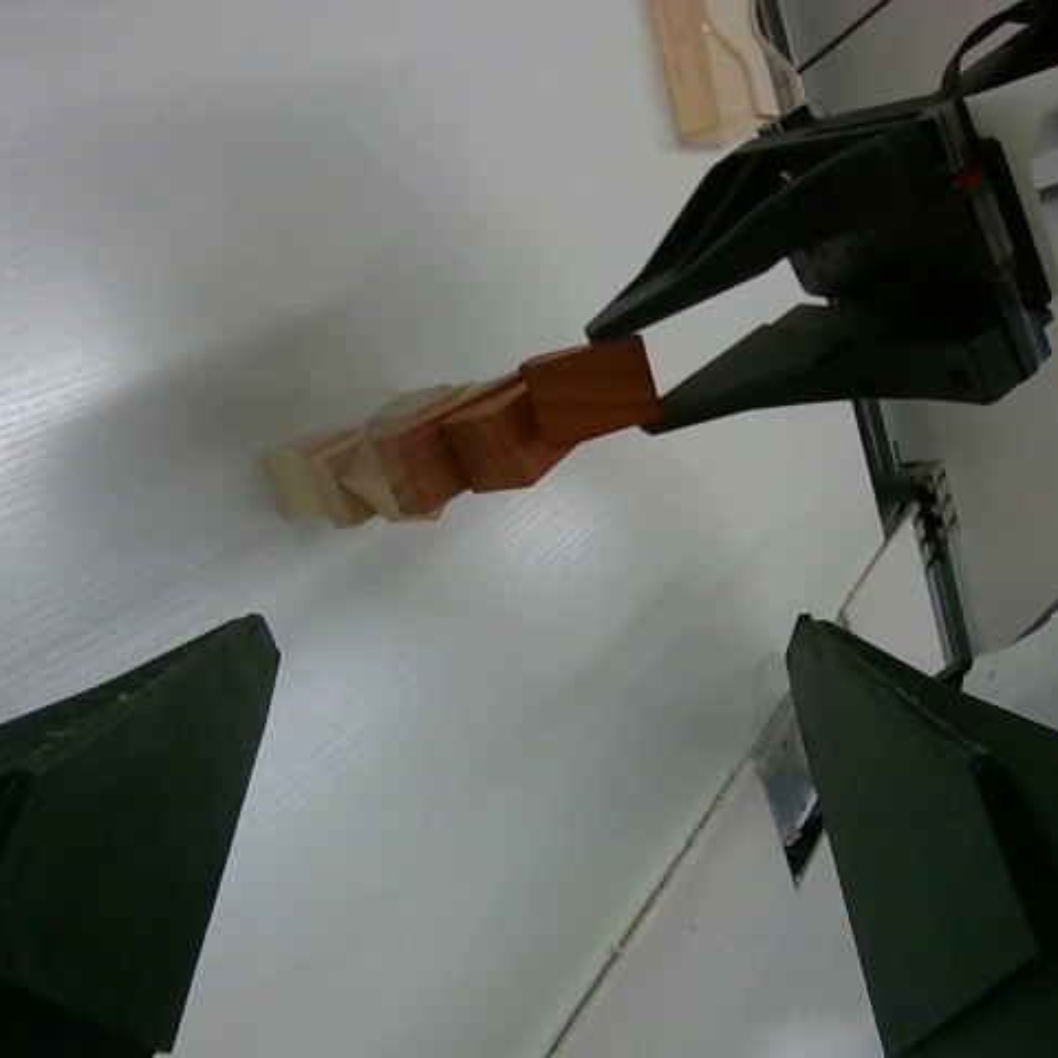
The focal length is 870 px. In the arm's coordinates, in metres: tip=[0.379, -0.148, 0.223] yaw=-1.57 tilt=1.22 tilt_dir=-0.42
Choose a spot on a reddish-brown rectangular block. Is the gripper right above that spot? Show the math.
Reddish-brown rectangular block: pixel (589, 391)
Where the gripper would land: (79, 656)
Gap right in the image ≈ 0.108 m
Gap up in the image ≈ 0.087 m
Image right, in the arm's axes = (cos(yaw), sin(yaw)) = (cos(-1.57), sin(-1.57)) = (0.001, -1.000)
Image up, in the arm's axes = (-sin(yaw), cos(yaw)) = (1.000, 0.001)
Move = gap right × image right + gap up × image up = 0.108 × (0.001, -1.000) + 0.087 × (1.000, 0.001) = (0.087, -0.108) m
Target = tip + move = (0.379, -0.148) + (0.087, -0.108) = (0.466, -0.256) m
Distance to move = √(0.087² + (-0.108)²) = 0.139 m
Lined up (within 0.02 m)? 0.139 ≥ 0.02, so no
